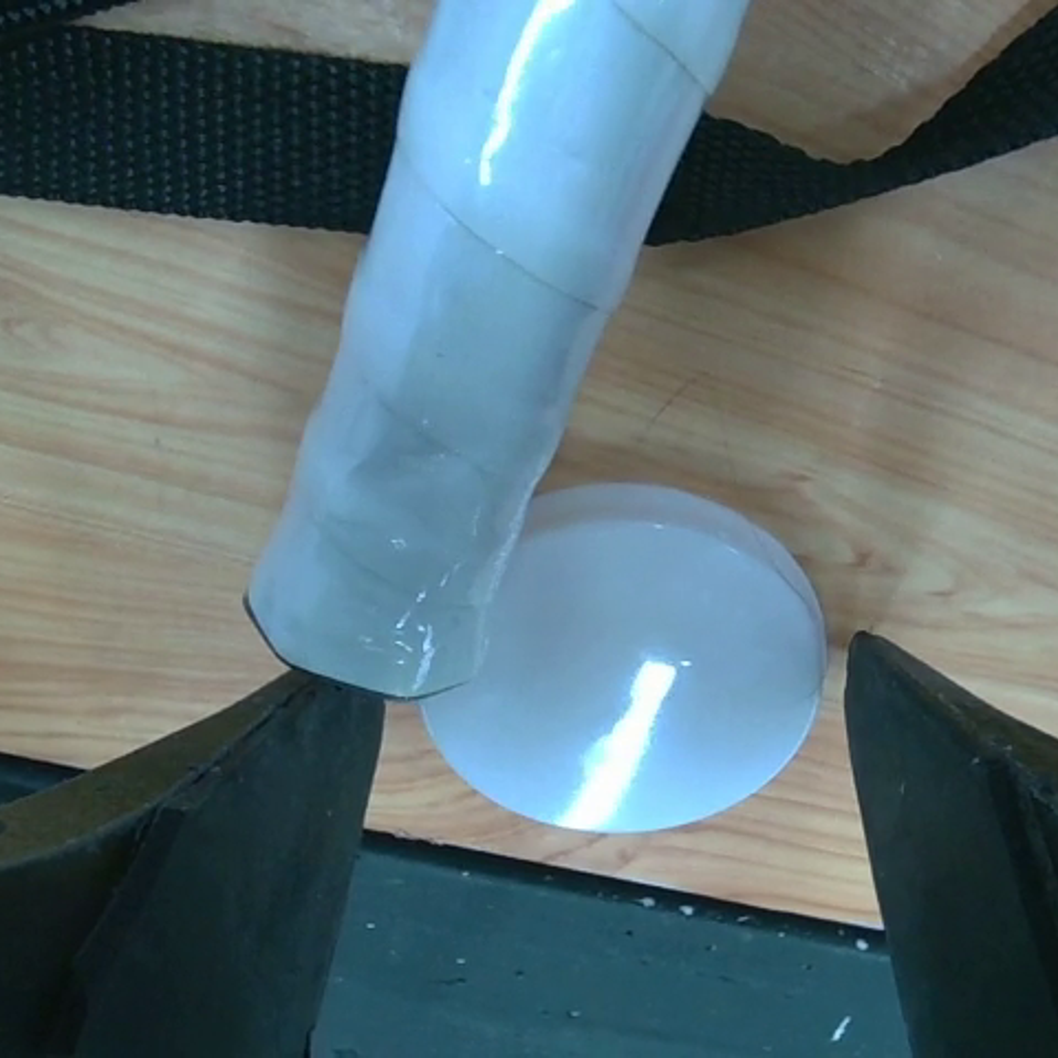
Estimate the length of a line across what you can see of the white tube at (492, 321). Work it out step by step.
Physical span ≈ 2.5 cm
Edge pixels: (357, 267), (588, 360)
Apparent span = √((588 − 357)² + (360 − 267)²) = 249 px
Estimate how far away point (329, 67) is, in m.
0.106
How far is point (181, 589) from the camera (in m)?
0.146
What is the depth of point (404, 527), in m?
0.102
